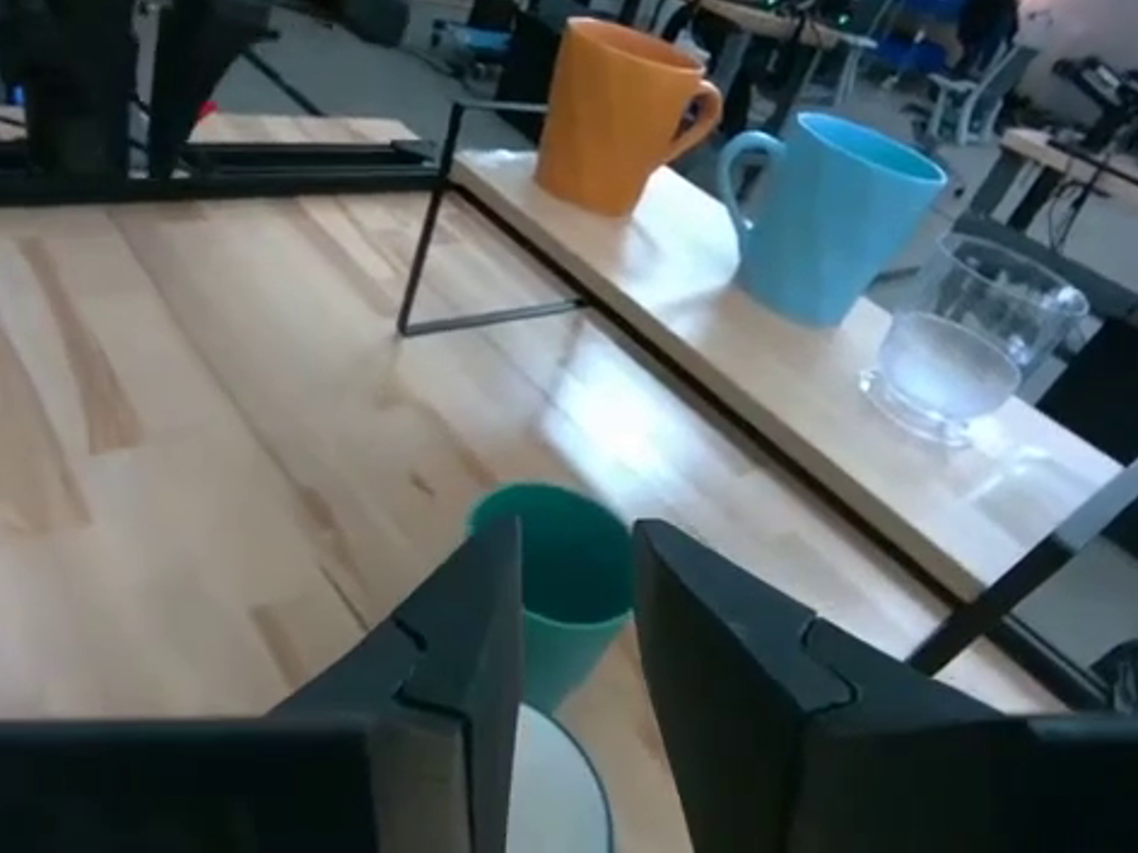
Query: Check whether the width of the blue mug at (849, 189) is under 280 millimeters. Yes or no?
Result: yes
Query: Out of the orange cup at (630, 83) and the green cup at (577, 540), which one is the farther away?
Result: the orange cup
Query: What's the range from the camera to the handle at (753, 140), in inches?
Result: 17.2 inches.
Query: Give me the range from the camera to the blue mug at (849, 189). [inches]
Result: 16.2 inches, roughly.
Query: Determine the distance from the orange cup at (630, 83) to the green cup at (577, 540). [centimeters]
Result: About 26.7 centimeters.
